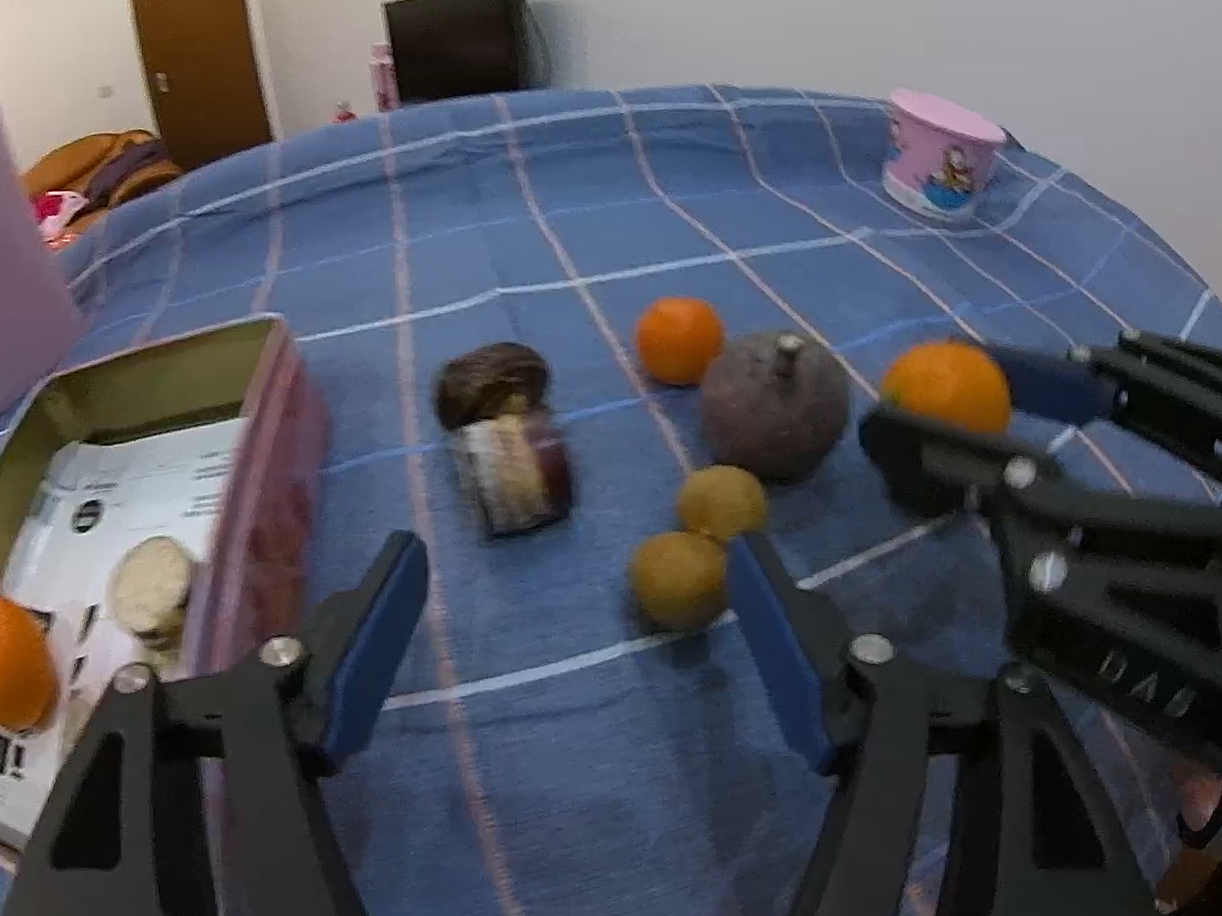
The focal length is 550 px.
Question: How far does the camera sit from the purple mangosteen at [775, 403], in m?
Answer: 0.152 m.

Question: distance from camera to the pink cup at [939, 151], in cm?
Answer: 31.5 cm.

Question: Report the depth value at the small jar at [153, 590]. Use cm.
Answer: 11.3 cm.

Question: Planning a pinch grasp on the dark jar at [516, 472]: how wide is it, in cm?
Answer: 3.2 cm.

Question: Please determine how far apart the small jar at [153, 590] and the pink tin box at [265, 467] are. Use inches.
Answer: 2.0 in.

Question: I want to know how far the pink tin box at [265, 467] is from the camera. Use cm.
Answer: 14.1 cm.

